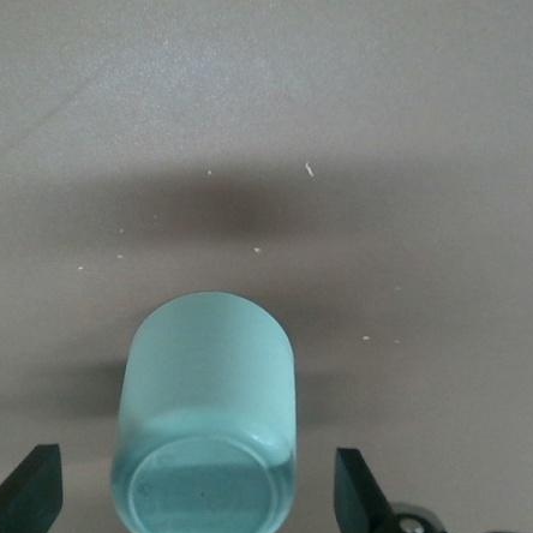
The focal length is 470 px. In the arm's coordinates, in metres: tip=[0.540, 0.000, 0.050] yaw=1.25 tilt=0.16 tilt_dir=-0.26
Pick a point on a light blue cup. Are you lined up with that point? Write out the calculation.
Light blue cup: pixel (202, 477)
Where the gripper would land: (202, 459)
Offset right in the picture ≈ 0.001 m
Offset up in the picture ≈ 0.012 m (as if seen from straight overhead; perspective puts the point's pixel below the landing spot)
Picture right, in the arm's axes = (cos(yaw), sin(yaw)) = (cos(1.25), sin(1.25)) = (0.315, 0.949)
Picture up, in the arm's axes = (-sin(yaw), cos(yaw)) = (-0.949, 0.315)
Move = offset right × picture right + offset up × picture up = 0.001 × (0.315, 0.949) + 0.012 × (-0.949, 0.315) = (-0.011, 0.005) m
New position = tip + move = (0.540, 0.000) + (-0.011, 0.005) = (0.529, 0.005) m
Length of the move = √((-0.011)² + 0.005²) = 0.012 m
Lined up (within 0.02 m)? 0.012 < 0.02, so yes
